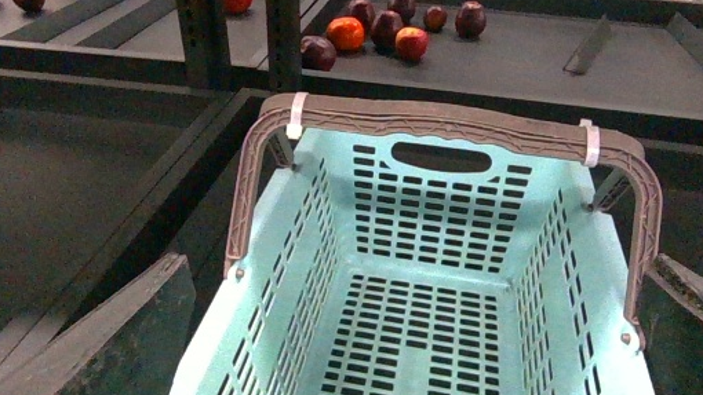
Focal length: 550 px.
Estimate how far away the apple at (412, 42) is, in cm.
121.3
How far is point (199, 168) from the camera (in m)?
0.74
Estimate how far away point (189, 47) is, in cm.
91.8
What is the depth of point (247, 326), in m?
0.40
